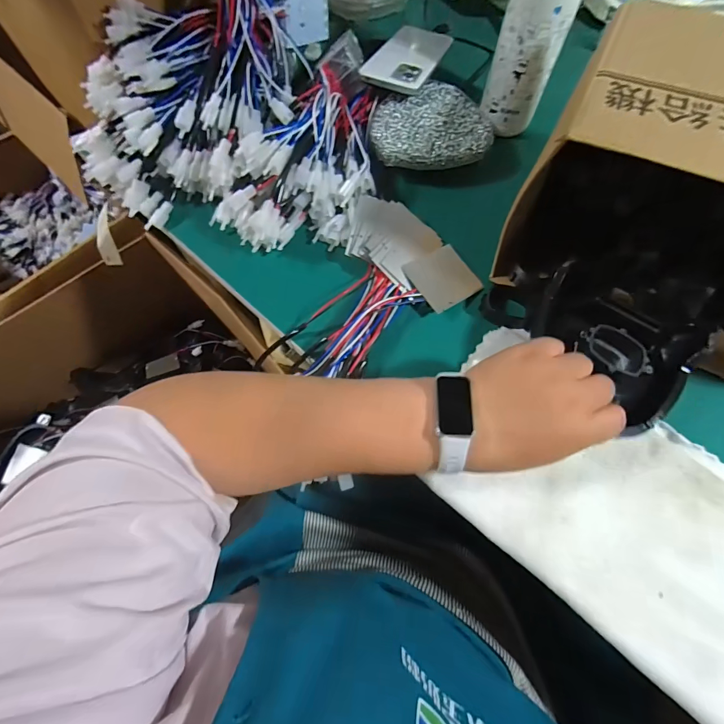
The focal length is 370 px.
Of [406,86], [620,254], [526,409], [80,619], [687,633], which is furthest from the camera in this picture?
[406,86]

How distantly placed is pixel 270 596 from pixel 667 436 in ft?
1.09

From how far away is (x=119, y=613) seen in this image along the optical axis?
0.525ft

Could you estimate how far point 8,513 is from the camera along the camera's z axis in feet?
0.64

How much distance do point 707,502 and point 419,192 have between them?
38.6 cm

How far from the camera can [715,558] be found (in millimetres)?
276

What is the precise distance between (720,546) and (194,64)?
0.62m

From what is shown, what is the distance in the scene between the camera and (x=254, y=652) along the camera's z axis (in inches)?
7.47

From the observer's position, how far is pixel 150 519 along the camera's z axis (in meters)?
0.19

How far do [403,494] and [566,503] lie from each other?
0.20 meters

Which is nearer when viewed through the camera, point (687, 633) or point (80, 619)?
point (80, 619)

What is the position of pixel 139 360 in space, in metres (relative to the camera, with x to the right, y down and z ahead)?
(-0.476, -0.004, 0.798)

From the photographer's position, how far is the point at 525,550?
282 millimetres

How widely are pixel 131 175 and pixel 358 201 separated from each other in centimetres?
22.6

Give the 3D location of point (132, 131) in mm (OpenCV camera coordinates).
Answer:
(-216, -218, 351)

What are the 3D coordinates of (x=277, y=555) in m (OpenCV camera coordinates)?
(-0.094, 0.215, 0.416)

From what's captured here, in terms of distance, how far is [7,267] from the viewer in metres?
1.06

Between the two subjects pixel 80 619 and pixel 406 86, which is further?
pixel 406 86

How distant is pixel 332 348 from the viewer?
33.7 cm

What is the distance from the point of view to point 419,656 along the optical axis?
0.26 metres

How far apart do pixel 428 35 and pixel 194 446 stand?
514 millimetres

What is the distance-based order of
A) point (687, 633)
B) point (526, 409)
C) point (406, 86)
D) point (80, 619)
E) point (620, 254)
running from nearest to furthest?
1. point (80, 619)
2. point (526, 409)
3. point (687, 633)
4. point (620, 254)
5. point (406, 86)

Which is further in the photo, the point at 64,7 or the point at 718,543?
the point at 64,7
